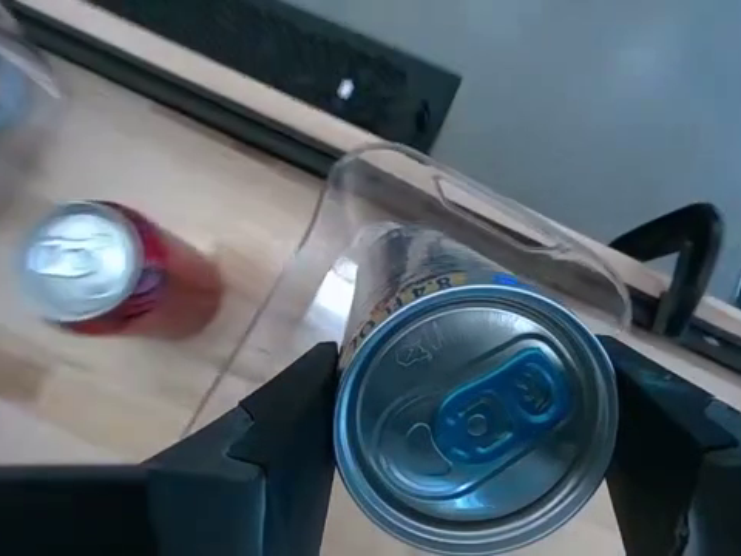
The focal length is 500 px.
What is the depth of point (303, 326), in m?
0.341
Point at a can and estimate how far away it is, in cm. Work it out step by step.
Pixel: (118, 278)
Endpoints: (119, 332), (124, 205)
Size in the image = √((124 − 119)² + (332 − 205)²) = 127 px
Real size ≈ 5.8 cm
Distance = focal length × real size / size in the image = 500 × 5.8 / 127 = 22.8 cm
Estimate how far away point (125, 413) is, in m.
0.326
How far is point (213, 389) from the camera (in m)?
0.332
